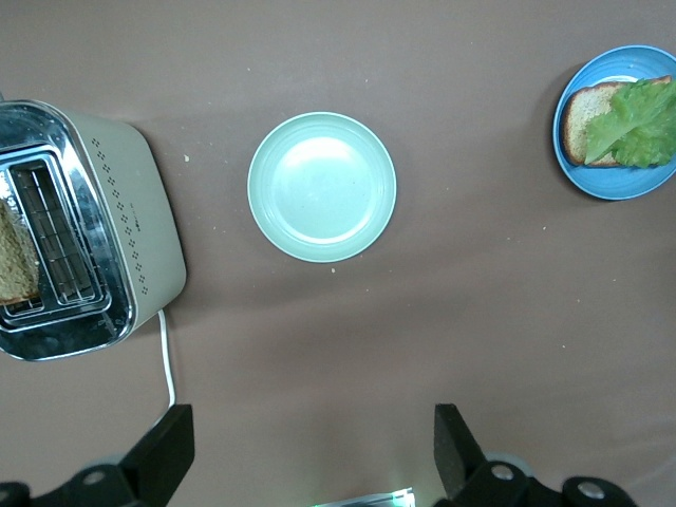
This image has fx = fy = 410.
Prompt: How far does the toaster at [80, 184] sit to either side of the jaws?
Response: Left: 23.6 cm

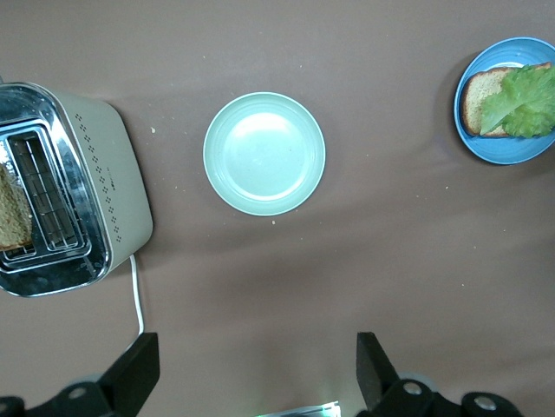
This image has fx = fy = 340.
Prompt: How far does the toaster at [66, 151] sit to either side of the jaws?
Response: Left: 23.6 cm

